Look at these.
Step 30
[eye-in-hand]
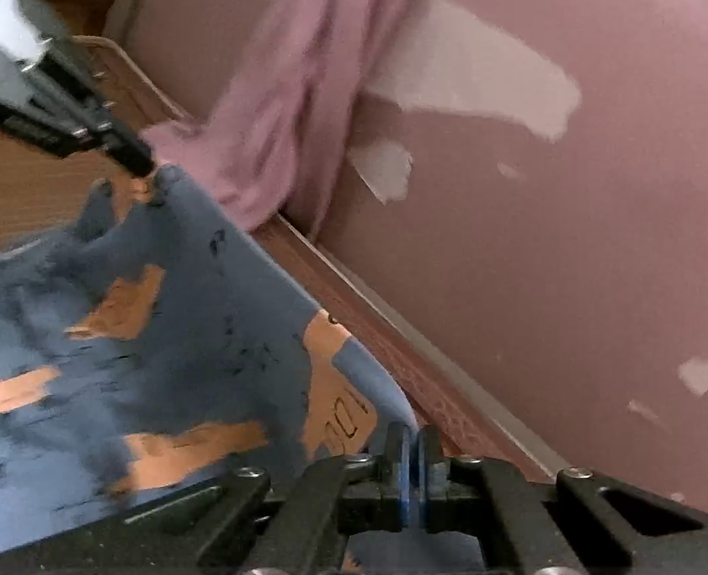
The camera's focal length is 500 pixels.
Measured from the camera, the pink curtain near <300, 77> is 482 mm away.
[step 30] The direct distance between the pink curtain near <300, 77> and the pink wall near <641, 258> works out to 368 mm.
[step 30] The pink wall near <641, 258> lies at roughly 329 mm from the camera.
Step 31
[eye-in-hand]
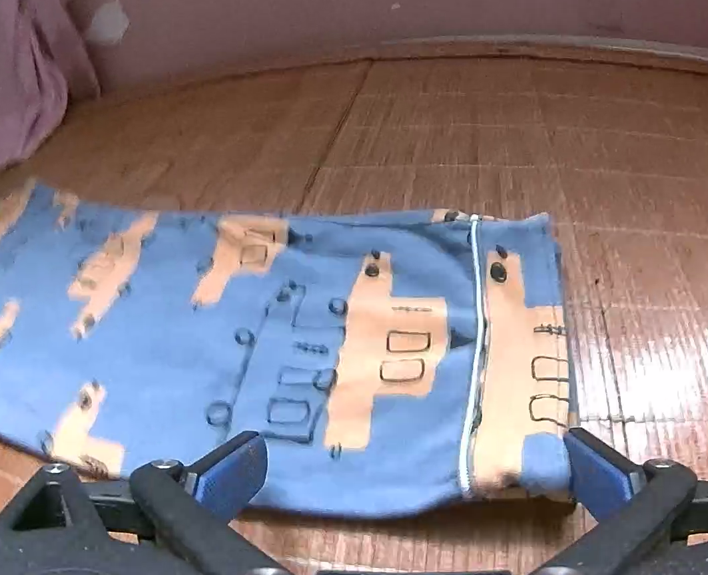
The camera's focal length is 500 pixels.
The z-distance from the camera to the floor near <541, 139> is 312 mm.
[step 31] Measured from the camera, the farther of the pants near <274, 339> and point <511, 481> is the pants near <274, 339>.
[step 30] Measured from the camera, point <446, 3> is 440 mm away.
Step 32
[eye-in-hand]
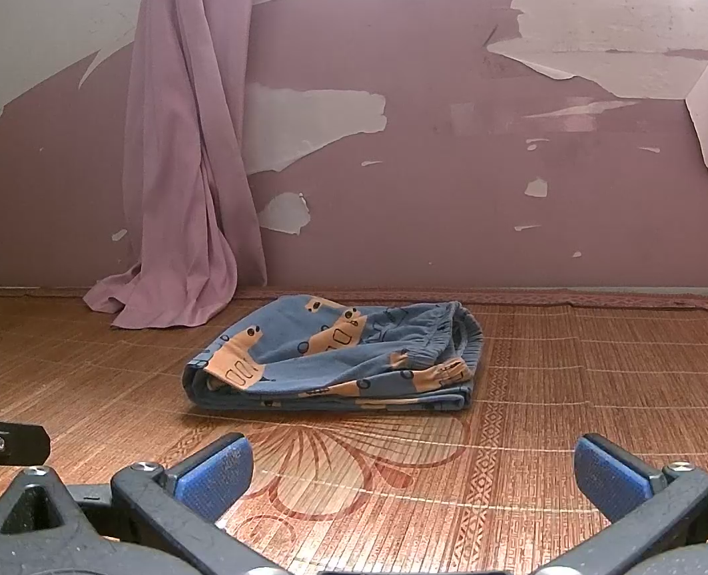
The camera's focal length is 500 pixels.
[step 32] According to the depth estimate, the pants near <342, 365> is 380 mm from the camera.
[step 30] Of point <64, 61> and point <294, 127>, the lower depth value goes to point <64, 61>.
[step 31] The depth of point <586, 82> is 383 mm.
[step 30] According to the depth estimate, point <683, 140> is 298 mm from the camera.
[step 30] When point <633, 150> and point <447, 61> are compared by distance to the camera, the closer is point <633, 150>.
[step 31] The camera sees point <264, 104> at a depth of 432 mm.
